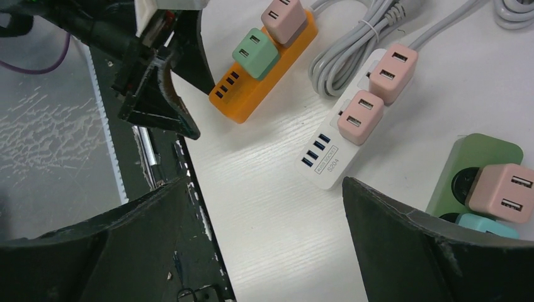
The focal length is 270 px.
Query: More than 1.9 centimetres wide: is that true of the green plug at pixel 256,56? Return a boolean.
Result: True
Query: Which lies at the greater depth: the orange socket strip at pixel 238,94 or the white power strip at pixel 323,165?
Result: It would be the orange socket strip.
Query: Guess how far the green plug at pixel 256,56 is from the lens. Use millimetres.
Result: I'd estimate 284 millimetres.
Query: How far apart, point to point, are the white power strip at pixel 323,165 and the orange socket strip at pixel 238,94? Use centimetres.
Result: That's roughly 13.5 centimetres.
